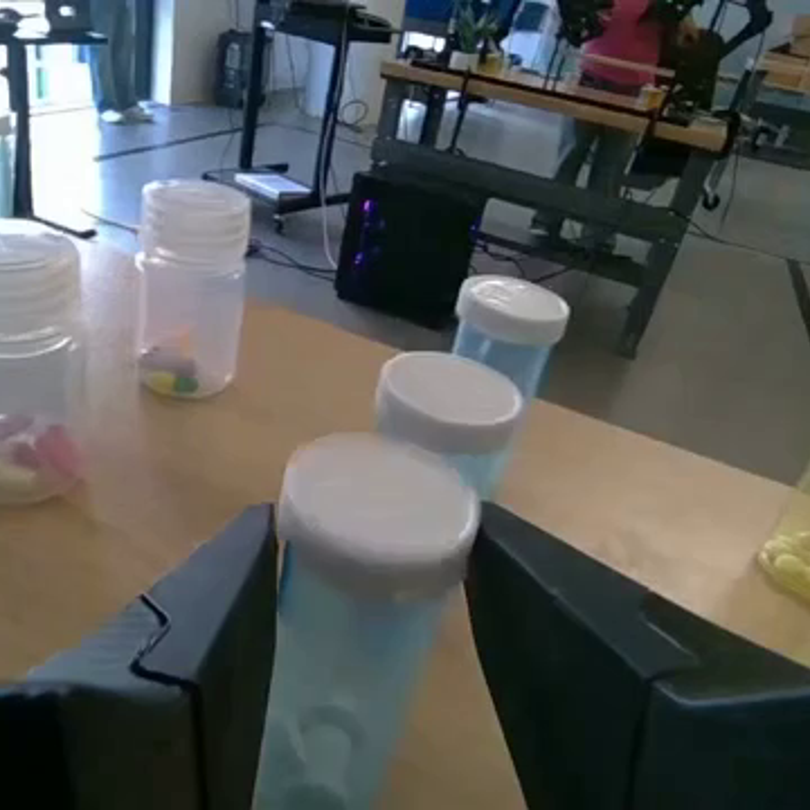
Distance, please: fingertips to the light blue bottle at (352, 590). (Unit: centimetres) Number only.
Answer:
2.2
